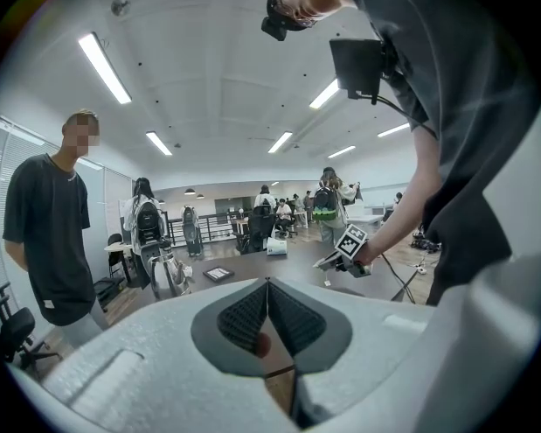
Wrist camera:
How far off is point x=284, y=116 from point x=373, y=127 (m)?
2.91 m
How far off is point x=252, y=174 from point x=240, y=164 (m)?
0.57 m
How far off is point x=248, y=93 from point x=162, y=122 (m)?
2.38 m
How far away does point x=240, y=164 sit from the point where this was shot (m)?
4.73 m
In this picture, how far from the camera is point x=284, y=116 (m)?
3.17 m
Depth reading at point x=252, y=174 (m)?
4.89 m
